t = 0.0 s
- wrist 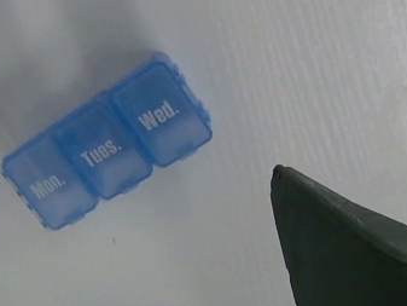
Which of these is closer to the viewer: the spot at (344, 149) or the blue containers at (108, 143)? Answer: the blue containers at (108, 143)
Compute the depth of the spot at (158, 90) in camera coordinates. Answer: 17.9 cm
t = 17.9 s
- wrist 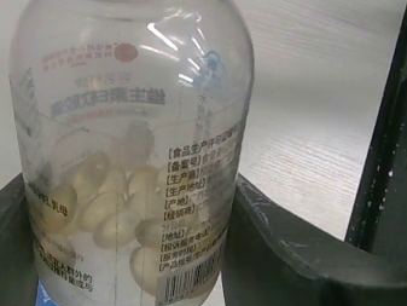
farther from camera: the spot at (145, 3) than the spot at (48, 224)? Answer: nope
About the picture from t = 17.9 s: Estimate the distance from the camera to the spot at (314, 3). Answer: 48.3 cm
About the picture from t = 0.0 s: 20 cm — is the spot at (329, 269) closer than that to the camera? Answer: yep
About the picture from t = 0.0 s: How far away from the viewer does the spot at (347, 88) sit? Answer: 20.4 cm
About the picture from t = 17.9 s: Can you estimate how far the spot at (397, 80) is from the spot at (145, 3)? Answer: 45.6 cm
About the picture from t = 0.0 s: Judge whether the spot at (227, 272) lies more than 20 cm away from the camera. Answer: yep
